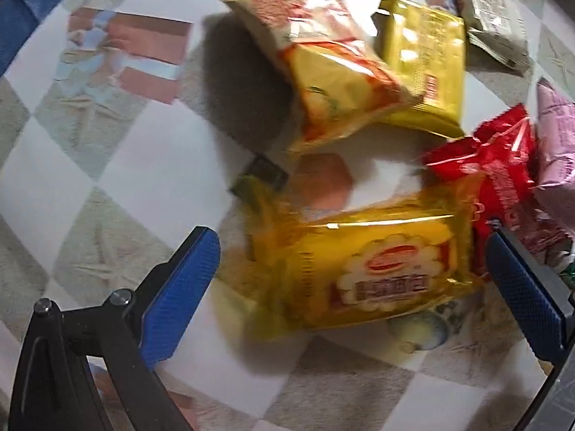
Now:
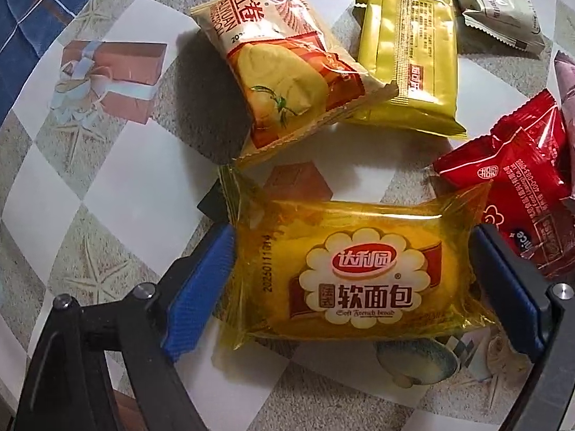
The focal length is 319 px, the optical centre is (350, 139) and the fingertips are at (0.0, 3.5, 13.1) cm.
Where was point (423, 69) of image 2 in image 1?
[437, 80]
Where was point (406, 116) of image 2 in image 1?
[420, 119]
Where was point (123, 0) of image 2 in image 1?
out of view
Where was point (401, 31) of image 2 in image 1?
[420, 44]
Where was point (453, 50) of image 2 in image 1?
[462, 65]
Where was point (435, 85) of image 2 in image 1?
[446, 95]
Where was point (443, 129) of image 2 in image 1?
[448, 132]
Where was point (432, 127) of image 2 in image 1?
[439, 130]
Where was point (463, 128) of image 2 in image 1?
[463, 133]
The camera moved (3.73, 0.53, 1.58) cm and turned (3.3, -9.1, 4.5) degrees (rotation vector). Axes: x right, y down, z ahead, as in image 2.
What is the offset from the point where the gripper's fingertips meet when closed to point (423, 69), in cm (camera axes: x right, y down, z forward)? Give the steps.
Match in image 1: (437, 80)
Lens distortion: small
With the camera's turn undone = (437, 80) rotated by (-3.3, 9.1, -4.5) degrees = (489, 87)
Disparity in x = 489 − 423 = 66 px
Pixels from centre = 489 − 350 = 139 px
Depth = (focal length × move right − pixels from centre × move ahead) ÷ disparity = (319 × 3.73 − 139 × 1.58) ÷ 66 = (1189.87 − 219.62) ÷ 66 = 970.25 ÷ 66 = 14.7 cm
Right of the camera ≈ 3.5 cm
Down from the camera ≈ -3.3 cm
From the fingertips = (right, down, depth) − fingertips = (3.5, -3.3, 14.7) − (0.0, 3.5, 13.1) = (3.5, -6.8, 1.6) cm
Between the fingers? no
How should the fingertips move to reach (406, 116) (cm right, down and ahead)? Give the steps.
Match in image 1: (420, 119)
Lens distortion: small
With the camera's turn undone = (420, 119) rotated by (-3.3, 9.1, -4.5) degrees = (474, 129)
Disparity in x = 474 − 406 = 68 px
Pixels from centre = 474 − 350 = 124 px
Depth = (focal length × move right − pixels from centre × move ahead) ÷ disparity = (319 × 3.73 − 124 × 1.58) ÷ 68 = (1189.87 − 195.92) ÷ 68 = 993.95 ÷ 68 = 14.6 cm
Right of the camera = (x − centre x) × depth ÷ focal length = (406 − 350) × 14.6 ÷ 319 = 2.6 cm
Down from the camera = (y − centre y) × depth ÷ focal length = (116 − 139) × 14.6 ÷ 319 = -1.1 cm
From the fingertips = (right, down, depth) − fingertips = (2.6, -1.1, 14.6) − (0.0, 3.5, 13.1) = (2.6, -4.6, 1.5) cm
Between the fingers? no
